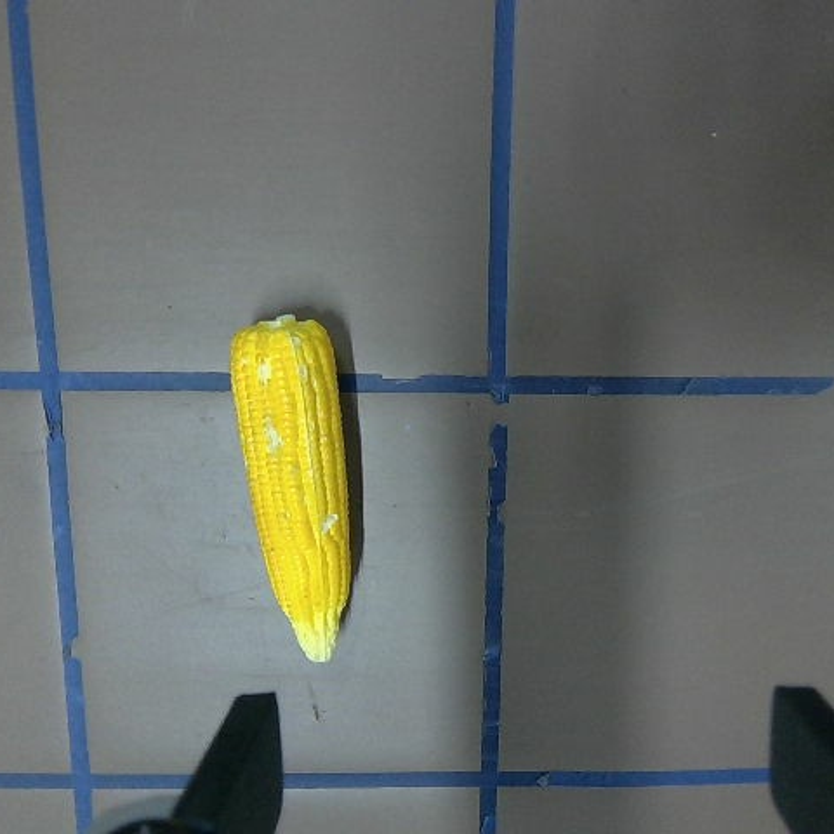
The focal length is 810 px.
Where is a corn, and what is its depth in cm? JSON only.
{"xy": [284, 365], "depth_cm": 38.0}
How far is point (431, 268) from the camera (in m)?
0.422
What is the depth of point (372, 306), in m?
0.425
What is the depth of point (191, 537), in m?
0.446
